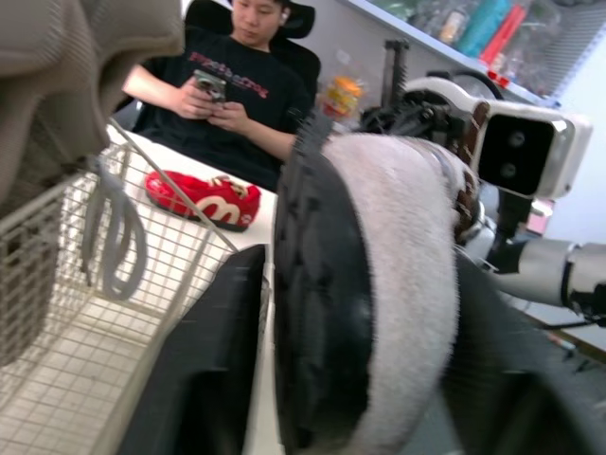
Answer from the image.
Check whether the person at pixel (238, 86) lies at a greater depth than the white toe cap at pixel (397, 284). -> Yes.
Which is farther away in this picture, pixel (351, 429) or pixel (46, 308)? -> Pixel (46, 308).
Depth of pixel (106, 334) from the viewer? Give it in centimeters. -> 32.0 cm.
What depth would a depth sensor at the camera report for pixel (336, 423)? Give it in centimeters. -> 6.0 cm.
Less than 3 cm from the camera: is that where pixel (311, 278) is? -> No.
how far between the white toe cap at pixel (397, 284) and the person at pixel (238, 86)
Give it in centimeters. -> 113.1 cm.
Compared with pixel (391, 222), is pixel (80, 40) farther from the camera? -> Yes.
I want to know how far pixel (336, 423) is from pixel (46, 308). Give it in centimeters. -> 24.4 cm.
